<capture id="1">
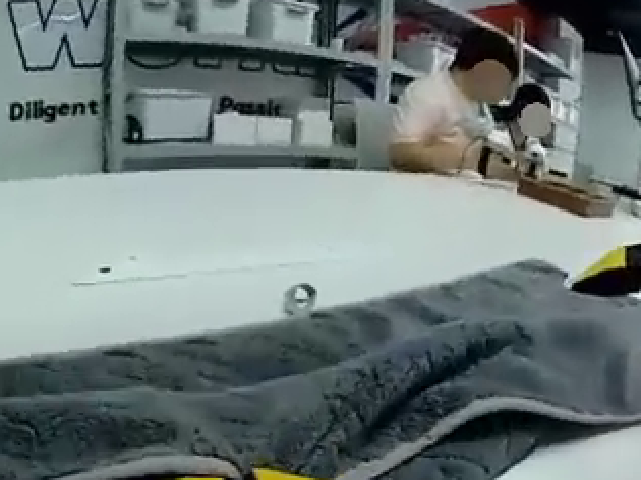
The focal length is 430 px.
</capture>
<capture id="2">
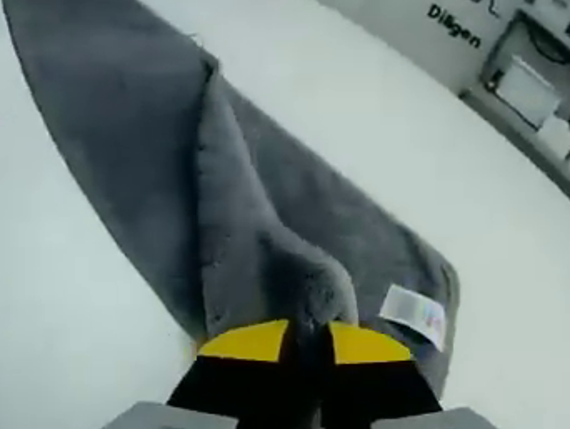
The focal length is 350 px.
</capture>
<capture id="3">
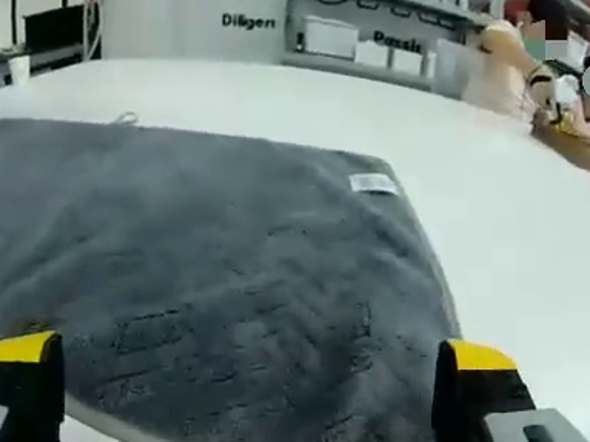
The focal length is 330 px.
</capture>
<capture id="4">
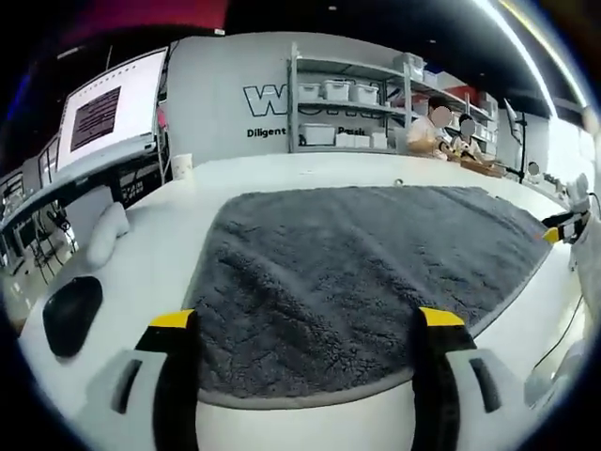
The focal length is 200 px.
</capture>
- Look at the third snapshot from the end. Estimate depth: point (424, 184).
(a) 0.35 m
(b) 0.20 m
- a
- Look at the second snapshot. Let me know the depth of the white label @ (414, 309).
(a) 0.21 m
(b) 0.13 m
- a
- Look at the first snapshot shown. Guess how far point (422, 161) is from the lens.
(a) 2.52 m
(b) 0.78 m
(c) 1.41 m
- c
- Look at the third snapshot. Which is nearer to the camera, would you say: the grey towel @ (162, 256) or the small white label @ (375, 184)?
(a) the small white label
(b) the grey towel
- b
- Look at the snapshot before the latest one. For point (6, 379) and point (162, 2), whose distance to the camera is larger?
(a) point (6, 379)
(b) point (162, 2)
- b
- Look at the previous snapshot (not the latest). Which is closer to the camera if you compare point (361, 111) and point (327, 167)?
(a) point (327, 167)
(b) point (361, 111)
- a
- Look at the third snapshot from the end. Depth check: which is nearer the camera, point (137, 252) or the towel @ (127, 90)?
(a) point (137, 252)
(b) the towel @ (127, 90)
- a
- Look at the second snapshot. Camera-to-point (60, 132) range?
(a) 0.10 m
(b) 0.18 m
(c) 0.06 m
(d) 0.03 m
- b
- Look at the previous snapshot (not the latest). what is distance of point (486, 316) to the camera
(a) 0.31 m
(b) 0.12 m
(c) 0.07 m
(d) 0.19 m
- d
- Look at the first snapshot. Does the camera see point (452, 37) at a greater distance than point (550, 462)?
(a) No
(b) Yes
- b
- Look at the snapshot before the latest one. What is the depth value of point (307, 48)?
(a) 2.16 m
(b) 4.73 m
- a
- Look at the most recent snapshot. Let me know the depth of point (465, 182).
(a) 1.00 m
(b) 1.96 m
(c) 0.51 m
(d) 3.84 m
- c
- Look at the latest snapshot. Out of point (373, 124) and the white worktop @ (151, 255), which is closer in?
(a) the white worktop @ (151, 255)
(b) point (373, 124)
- a
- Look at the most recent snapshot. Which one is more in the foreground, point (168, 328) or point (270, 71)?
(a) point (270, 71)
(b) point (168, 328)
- b
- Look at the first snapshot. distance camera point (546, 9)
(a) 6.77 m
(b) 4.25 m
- b
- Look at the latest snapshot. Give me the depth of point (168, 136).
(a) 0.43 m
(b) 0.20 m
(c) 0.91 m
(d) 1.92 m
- d
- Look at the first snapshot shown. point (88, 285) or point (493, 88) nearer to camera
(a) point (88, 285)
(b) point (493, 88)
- a
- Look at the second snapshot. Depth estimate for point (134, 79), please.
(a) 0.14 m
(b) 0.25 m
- b
